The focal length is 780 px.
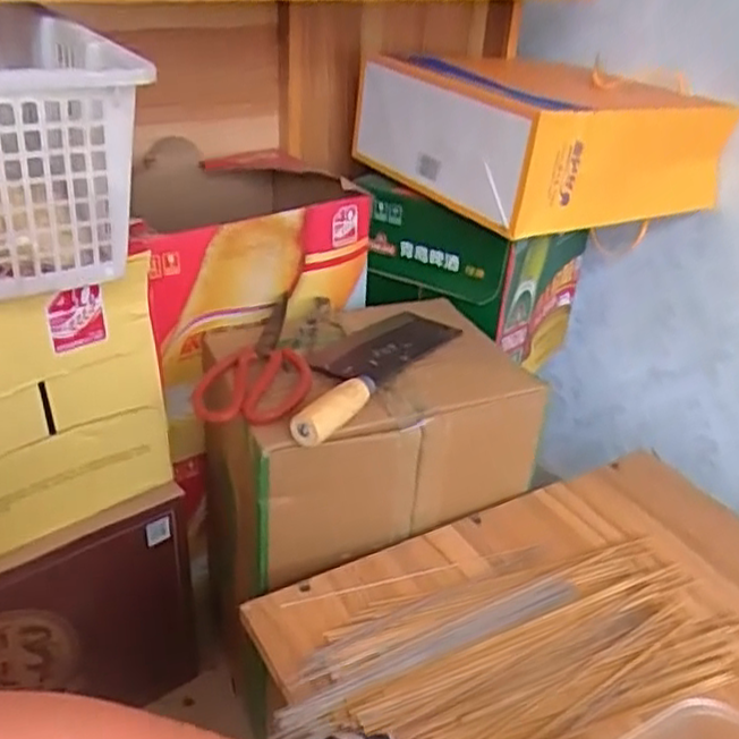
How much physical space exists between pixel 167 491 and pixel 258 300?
0.725 feet

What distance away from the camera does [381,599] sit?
26.50 inches

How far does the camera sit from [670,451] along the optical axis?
43.62 inches

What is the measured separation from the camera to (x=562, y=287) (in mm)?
1084

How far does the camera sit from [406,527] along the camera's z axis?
29.67 inches

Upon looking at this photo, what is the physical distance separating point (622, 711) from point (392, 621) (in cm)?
18.8

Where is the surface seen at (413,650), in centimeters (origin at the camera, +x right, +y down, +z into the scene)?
(3.5, 22.4, 62.2)

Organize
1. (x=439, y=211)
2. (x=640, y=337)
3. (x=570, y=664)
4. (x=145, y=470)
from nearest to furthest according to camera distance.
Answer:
1. (x=570, y=664)
2. (x=145, y=470)
3. (x=439, y=211)
4. (x=640, y=337)

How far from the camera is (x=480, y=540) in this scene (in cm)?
75.2

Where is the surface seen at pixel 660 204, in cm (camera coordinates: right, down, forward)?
(32.3, -18.3, 86.7)

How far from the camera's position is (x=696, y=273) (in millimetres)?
1001

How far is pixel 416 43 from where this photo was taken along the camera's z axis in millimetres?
1096

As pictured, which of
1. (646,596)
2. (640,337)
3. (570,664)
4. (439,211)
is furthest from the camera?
(640,337)

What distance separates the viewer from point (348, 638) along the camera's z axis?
0.627 metres

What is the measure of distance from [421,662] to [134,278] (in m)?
0.397

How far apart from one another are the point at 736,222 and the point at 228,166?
0.629 meters

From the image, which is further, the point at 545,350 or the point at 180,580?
the point at 545,350

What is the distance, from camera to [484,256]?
2.869ft

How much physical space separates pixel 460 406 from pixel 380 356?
10.1 cm

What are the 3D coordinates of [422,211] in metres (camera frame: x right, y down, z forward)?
(0.060, -0.181, 0.893)

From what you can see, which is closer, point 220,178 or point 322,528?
point 322,528

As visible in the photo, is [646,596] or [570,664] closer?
[570,664]

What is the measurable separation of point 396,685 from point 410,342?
34.4 cm
